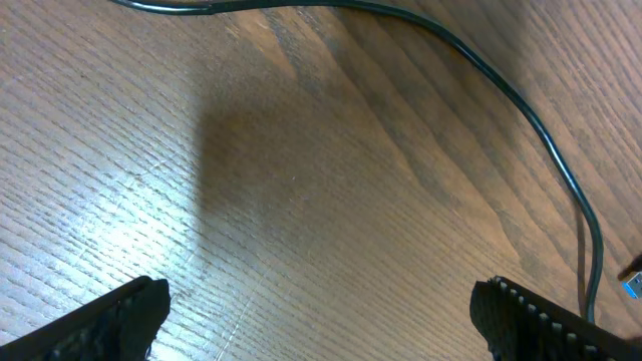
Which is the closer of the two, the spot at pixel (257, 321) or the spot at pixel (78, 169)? the spot at pixel (78, 169)
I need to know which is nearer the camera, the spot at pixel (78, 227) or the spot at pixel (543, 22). the spot at pixel (78, 227)
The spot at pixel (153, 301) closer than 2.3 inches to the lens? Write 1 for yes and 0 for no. 0
